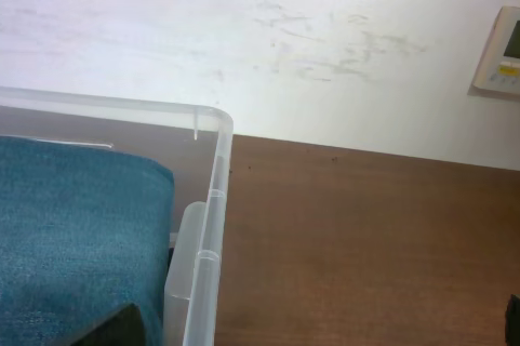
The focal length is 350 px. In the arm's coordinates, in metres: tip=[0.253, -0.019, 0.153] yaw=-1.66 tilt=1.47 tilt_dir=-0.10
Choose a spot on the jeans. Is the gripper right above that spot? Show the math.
Jeans: pixel (55, 228)
Spot straight below the gripper: below the picture
Error right in the picture ~ -0.138 m
Error up in the picture ~ 0.095 m
Picture right, in the arm's axes = (cos(yaw), sin(yaw)) = (cos(-1.66), sin(-1.66)) = (-0.089, -0.996)
Picture up, in the arm's axes = (-sin(yaw), cos(yaw)) = (0.996, -0.089)
Move = error right * picture right + error up * picture up = -0.138 * (-0.089, -0.996) + 0.095 * (0.996, -0.089) = (0.107, 0.129) m
Target = tip + move = (0.253, -0.019) + (0.107, 0.129) = (0.360, 0.110) m
Length of the move = sqrt(0.107**2 + 0.129**2) = 0.168 m
Lined up (within 0.02 m)? 0.168 >= 0.02, so no
